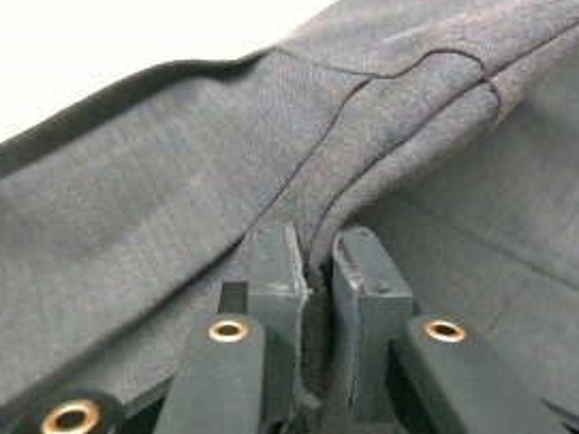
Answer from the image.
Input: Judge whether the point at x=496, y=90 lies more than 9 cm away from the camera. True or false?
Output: true
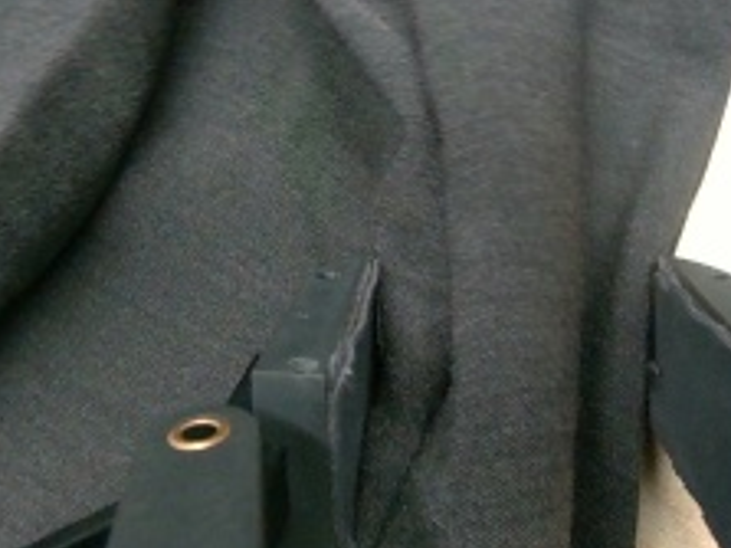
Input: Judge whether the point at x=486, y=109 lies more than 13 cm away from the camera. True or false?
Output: false
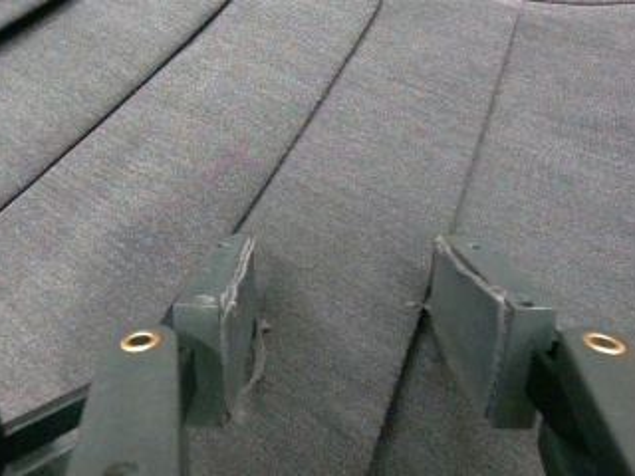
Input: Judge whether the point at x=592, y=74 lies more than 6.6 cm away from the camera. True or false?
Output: true
